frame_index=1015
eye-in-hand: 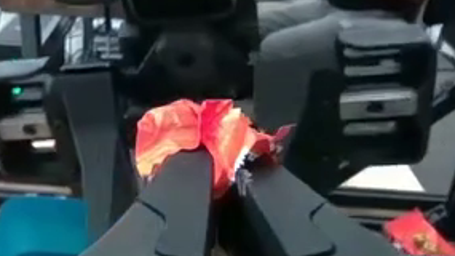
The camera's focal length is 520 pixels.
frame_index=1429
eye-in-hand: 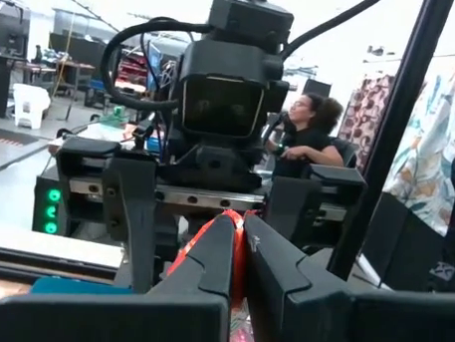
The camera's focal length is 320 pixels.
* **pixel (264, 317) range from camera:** 0.076 m
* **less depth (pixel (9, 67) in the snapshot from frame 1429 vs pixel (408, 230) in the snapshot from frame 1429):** pixel (408, 230) in the snapshot from frame 1429
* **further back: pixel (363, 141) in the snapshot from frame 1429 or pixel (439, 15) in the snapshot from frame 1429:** pixel (363, 141) in the snapshot from frame 1429
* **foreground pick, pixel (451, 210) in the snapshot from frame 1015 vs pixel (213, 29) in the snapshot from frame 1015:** pixel (213, 29) in the snapshot from frame 1015
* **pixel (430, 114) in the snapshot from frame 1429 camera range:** 2.627 m
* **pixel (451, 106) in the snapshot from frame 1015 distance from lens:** 0.587 m
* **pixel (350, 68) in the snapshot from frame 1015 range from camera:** 0.197 m
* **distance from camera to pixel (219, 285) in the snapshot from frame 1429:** 0.062 m
